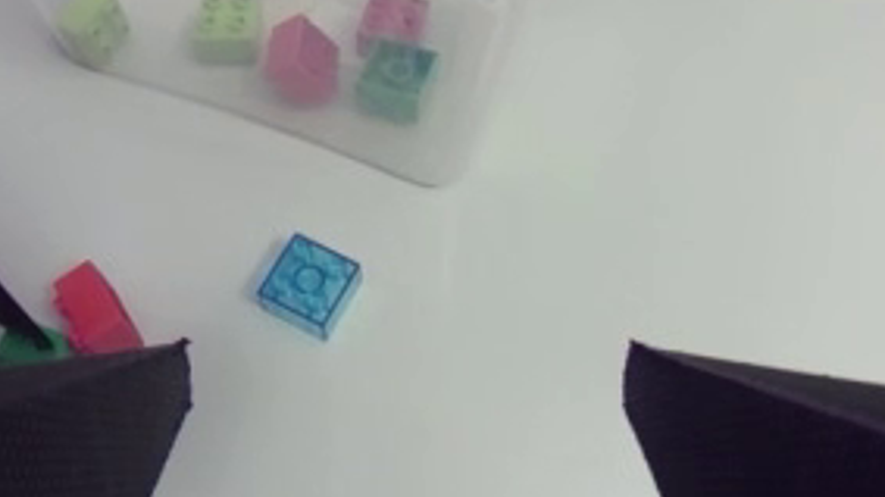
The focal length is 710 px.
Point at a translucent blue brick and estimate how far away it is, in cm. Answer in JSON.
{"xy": [308, 289], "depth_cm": 28.1}
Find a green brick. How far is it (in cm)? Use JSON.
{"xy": [232, 14], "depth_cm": 26.3}
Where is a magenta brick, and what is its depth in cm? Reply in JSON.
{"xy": [301, 54], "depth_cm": 27.1}
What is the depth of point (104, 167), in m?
0.328
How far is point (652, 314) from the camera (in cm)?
30.2
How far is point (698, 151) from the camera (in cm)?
34.8
